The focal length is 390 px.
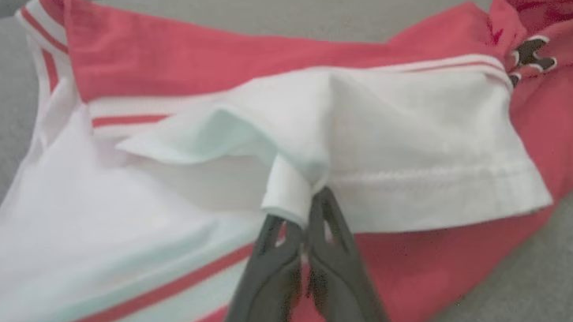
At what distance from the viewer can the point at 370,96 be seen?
0.11 m

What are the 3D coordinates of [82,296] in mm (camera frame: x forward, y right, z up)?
(95, -50, -33)

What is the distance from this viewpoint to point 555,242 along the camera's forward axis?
0.474ft

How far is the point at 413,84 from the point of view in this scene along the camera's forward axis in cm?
12.3

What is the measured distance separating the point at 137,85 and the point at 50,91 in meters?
0.04

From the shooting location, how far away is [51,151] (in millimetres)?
140

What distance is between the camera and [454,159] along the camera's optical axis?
11.7 cm

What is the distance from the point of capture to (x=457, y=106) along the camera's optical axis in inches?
5.00

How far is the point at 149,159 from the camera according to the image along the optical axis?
0.13m

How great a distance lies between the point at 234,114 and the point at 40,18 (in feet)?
0.33

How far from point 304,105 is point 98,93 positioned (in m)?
0.08

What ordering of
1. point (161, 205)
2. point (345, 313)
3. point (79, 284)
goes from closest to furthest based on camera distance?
point (345, 313), point (79, 284), point (161, 205)

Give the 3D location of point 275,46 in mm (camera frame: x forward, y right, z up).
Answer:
(158, -4, 47)

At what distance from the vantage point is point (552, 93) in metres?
0.20

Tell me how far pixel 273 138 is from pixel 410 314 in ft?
0.22

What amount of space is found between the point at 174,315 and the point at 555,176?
15.6 cm

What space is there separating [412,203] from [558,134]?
11.1 cm

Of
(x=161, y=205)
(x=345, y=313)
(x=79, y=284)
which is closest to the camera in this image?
(x=345, y=313)

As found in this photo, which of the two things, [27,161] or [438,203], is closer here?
[438,203]

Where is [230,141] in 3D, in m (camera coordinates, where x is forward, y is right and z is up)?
(0.111, -0.016, 0.006)

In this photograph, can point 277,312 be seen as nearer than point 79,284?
Yes

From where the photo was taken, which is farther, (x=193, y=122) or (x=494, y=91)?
(x=494, y=91)

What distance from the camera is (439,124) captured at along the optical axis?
122 millimetres
